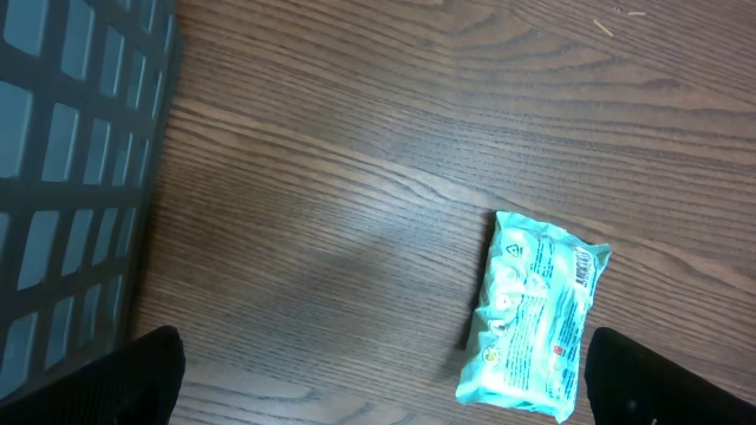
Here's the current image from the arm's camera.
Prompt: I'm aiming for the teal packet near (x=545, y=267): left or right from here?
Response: right

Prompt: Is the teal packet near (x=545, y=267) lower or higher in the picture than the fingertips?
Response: higher

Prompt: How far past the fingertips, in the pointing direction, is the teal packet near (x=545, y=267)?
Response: 13.9 cm

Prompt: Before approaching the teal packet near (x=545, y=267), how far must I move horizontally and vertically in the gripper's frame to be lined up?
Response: 10.9 cm to the right, 6.9 cm down

